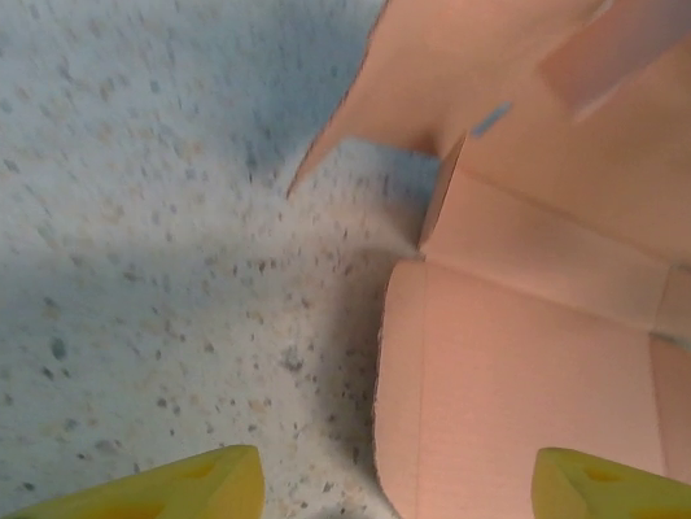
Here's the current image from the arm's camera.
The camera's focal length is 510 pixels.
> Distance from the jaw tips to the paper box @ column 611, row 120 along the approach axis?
4.6 in.
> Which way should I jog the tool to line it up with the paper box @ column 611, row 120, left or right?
Right, I think.
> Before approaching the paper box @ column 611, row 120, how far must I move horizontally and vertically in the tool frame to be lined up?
Move 2.9 in right and 1.8 in up.
